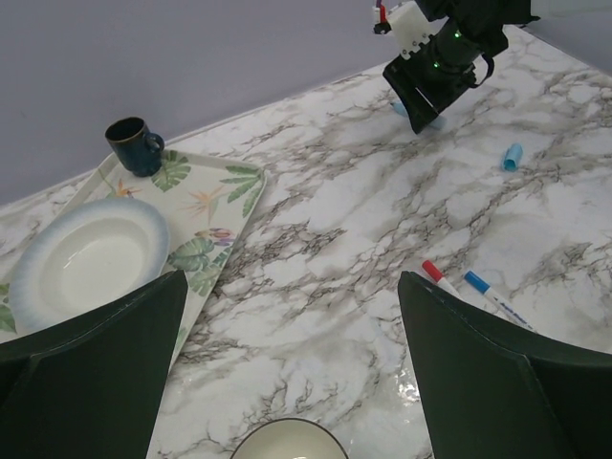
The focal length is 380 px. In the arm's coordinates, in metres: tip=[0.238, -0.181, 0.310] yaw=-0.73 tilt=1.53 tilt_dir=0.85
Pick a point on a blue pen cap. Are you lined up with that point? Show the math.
Blue pen cap: at (474, 281)
Going straight down, the gripper lands at: (334, 427)
Offset right in the picture ≈ 0.176 m
Offset up in the picture ≈ 0.153 m
Picture right, in the arm's axes = (cos(yaw), sin(yaw)) = (cos(-0.73), sin(-0.73)) = (0.745, -0.667)
Picture up, in the arm's axes = (-sin(yaw), cos(yaw)) = (0.667, 0.745)
Move = offset right · picture right + offset up · picture up = 0.176 · (0.745, -0.667) + 0.153 · (0.667, 0.745) = (0.233, -0.003) m
New position = tip + move = (0.238, -0.181) + (0.233, -0.003) = (0.471, -0.184) m
Distance to move = √(0.233² + (-0.003)²) = 0.233 m
Lined up (within 0.02 m)? 0.233 ≥ 0.02, so no
